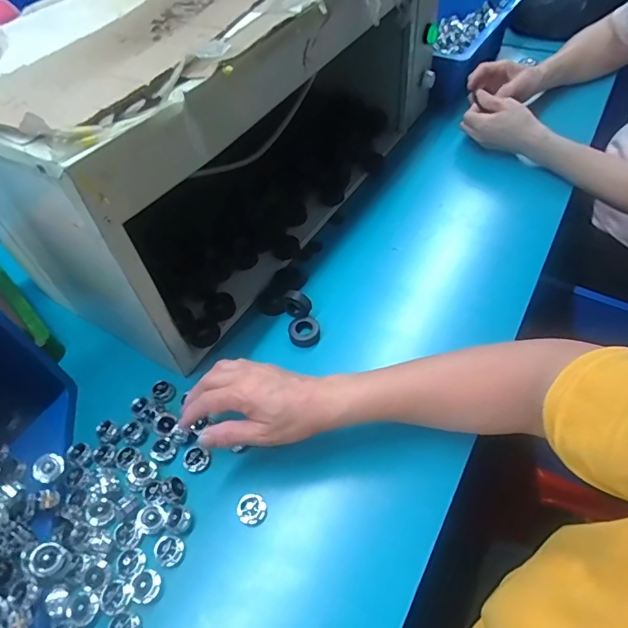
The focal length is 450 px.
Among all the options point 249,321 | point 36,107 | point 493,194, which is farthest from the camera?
point 493,194

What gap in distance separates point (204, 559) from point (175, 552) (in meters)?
0.026

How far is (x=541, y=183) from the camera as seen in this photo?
715 millimetres

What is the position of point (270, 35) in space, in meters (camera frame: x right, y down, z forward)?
(-0.044, -0.275, 0.456)

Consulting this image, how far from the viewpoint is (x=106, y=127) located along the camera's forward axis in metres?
0.346

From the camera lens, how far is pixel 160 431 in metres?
0.463

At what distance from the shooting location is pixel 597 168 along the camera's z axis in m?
0.655

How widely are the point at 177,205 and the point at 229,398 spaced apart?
30.5 centimetres

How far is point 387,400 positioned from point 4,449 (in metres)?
0.394

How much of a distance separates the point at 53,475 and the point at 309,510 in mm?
254

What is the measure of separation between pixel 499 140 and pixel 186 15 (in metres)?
0.491

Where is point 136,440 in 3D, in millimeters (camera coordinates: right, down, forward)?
(-188, 134, 465)

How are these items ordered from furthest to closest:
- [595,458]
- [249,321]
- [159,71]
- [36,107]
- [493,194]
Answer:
[493,194]
[249,321]
[159,71]
[36,107]
[595,458]

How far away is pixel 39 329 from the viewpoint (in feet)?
1.799

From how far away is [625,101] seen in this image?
0.886 m

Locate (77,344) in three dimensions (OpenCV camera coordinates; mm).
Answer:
(-305, 40, 570)

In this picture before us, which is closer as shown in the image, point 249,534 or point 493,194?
point 249,534

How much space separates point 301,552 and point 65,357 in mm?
375

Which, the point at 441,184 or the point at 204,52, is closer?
the point at 204,52

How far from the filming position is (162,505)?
412 mm

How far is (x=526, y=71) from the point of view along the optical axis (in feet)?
2.527

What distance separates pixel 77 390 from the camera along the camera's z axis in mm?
515

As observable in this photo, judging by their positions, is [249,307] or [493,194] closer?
[249,307]
